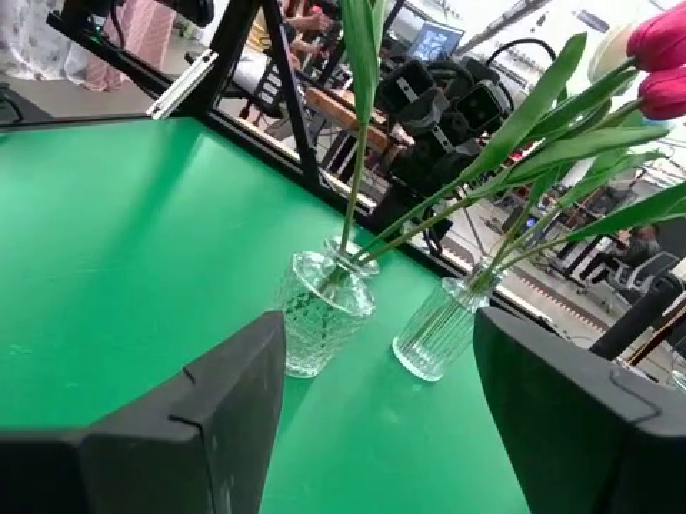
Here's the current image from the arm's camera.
Tell me the distance from the camera to pixel x=448, y=306. Measure in cm. Roughly is fine.

43 centimetres

What distance is there between pixel x=185, y=307 and pixel x=430, y=366 in cm? Roughly is fine.

24 centimetres

Let me know how far beyond pixel x=362, y=306 pixel x=430, y=366 sits along the viewing direction. Measure in cm. Roughly is fine.

13 centimetres

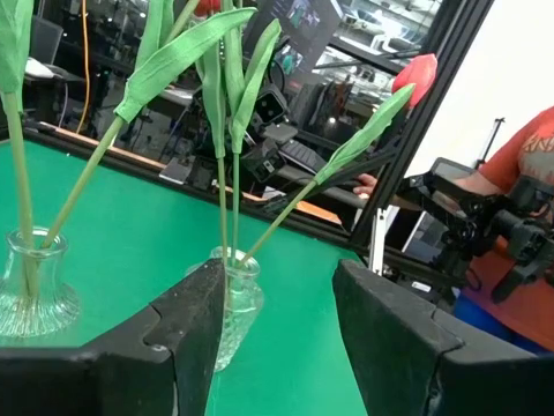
Tell me the distance from the camera to pixel x=394, y=163. Measure in cm. Roughly is fine.

78 centimetres

What distance is there between pixel x=304, y=66 and pixel x=516, y=67 in cm? Roughly is fine.

288 centimetres

Let me know how far beyond pixel x=304, y=66 pixel x=39, y=58 sits along the viewing direction. Measure in cm. Roughly is fine.

108 centimetres

